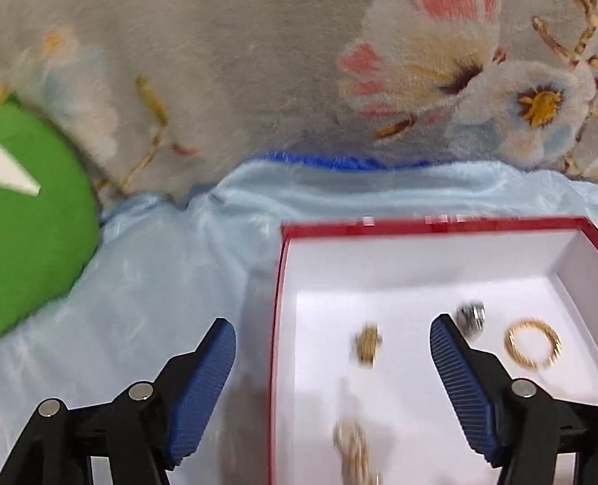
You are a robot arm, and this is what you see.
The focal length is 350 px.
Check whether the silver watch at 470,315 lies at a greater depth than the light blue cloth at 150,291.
no
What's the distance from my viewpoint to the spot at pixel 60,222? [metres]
0.358 m
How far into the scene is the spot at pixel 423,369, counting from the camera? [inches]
10.7 in
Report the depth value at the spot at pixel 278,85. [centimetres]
35.2 cm
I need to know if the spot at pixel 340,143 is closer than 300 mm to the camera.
no
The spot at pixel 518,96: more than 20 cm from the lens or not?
yes
